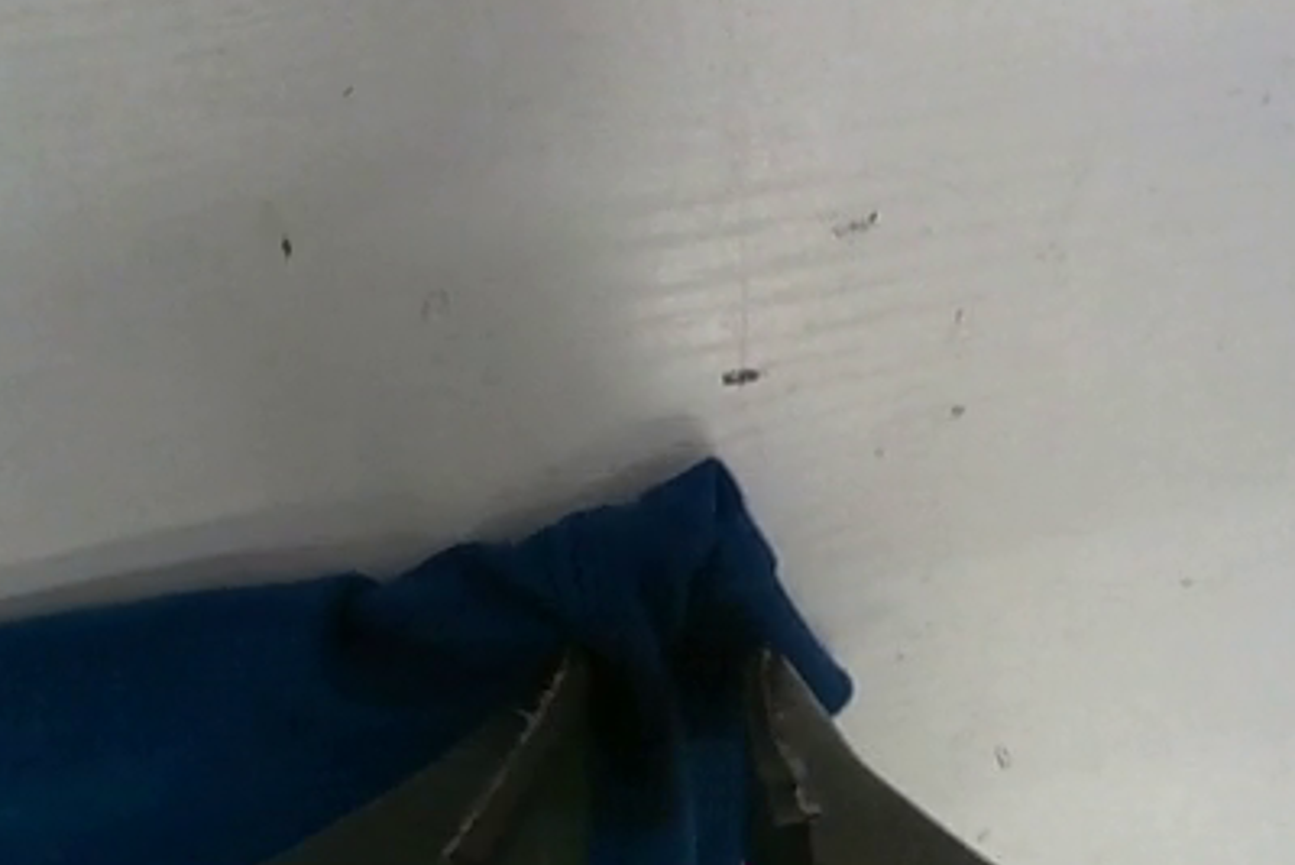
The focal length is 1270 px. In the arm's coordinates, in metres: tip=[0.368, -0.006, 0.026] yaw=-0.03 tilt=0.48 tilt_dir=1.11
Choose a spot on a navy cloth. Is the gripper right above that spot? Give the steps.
Navy cloth: at (118, 753)
Spot straight below the gripper: (659, 663)
Offset right in the image ≈ -0.064 m
Offset up in the image ≈ -0.007 m
Image right, in the arm's axes = (cos(yaw), sin(yaw)) = (cos(-0.03), sin(-0.03)) = (1.000, -0.030)
Image up, in the arm's axes = (-sin(yaw), cos(yaw)) = (0.030, 1.000)
Move = offset right × image right + offset up × image up = -0.064 × (1.000, -0.030) + (-0.007) × (0.030, 1.000) = (-0.064, -0.005) m
Target = tip + move = (0.368, -0.006) + (-0.064, -0.005) = (0.304, -0.011) m
Distance to move = √((-0.064)² + (-0.005)²) = 0.064 m
Lined up (within 0.02 m)? 0.064 ≥ 0.02, so no
